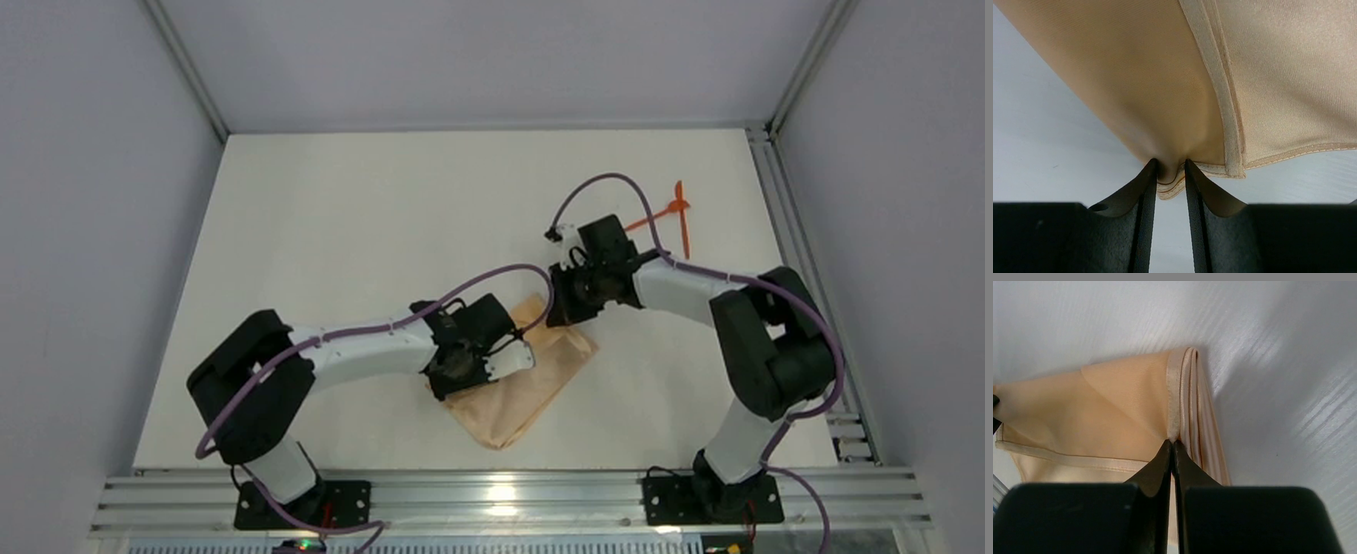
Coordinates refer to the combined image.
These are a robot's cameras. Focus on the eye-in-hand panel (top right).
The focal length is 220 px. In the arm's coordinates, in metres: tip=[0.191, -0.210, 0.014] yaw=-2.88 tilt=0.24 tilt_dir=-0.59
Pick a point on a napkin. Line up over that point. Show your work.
Napkin: pixel (1135, 74)
Where the gripper would land: (1170, 165)
Error right in the picture: about -0.016 m
Error up in the picture: about 0.062 m
Picture right, in the arm's axes = (cos(yaw), sin(yaw)) = (cos(-2.88), sin(-2.88)) = (-0.966, -0.259)
Picture up, in the arm's axes = (-sin(yaw), cos(yaw)) = (0.259, -0.966)
Move = error right * picture right + error up * picture up = -0.016 * (-0.966, -0.259) + 0.062 * (0.259, -0.966) = (0.032, -0.056) m
New position = tip + move = (0.191, -0.210) + (0.032, -0.056) = (0.223, -0.266) m
Distance to move = sqrt(0.032^2 + (-0.056)^2) = 0.064 m
Lined up to begin with (within 0.02 m)? 0.064 >= 0.02, so no
